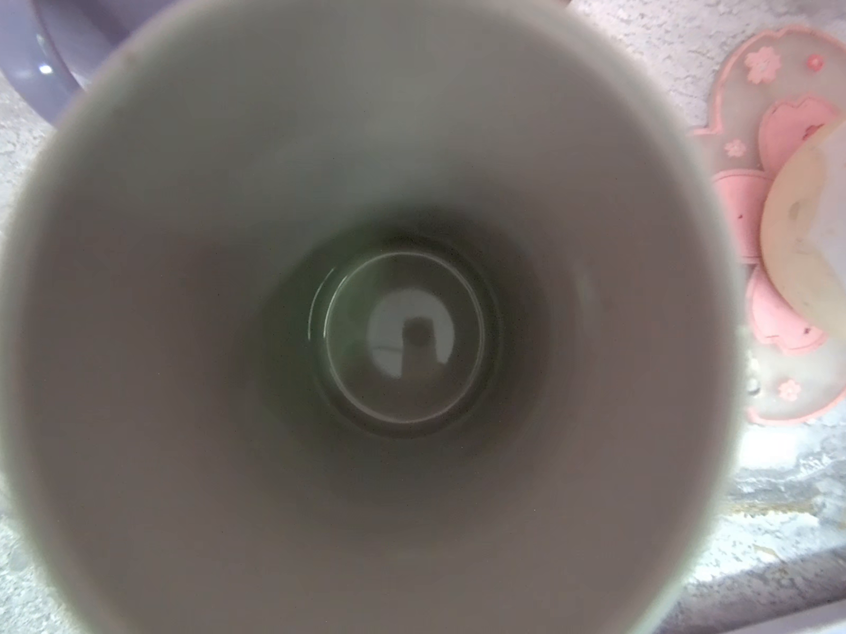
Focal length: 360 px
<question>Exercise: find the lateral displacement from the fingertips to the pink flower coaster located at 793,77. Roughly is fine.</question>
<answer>Roughly 0.17 meters right.</answer>
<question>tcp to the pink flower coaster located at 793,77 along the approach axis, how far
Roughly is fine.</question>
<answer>0.11 meters or so.</answer>
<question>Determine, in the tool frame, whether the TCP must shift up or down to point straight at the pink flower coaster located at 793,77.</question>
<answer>Shift up.</answer>
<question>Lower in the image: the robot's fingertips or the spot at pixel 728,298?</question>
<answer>In the image, the robot's fingertips appear lower than the spot at pixel 728,298.</answer>
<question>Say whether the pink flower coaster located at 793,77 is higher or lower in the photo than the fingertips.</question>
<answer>The pink flower coaster located at 793,77 is higher in the photo.</answer>
